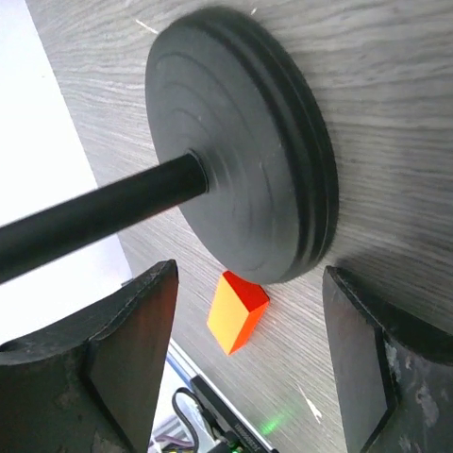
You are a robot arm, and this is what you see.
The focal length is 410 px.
### Ignoring left-right and up-down, how far ahead of the fingers along the tool axis is the short stand at (231, 123)?
2.7cm

### How much left-right adjustment before the fingers are lined up with the short stand at (231, 123)?
0.5cm to the left

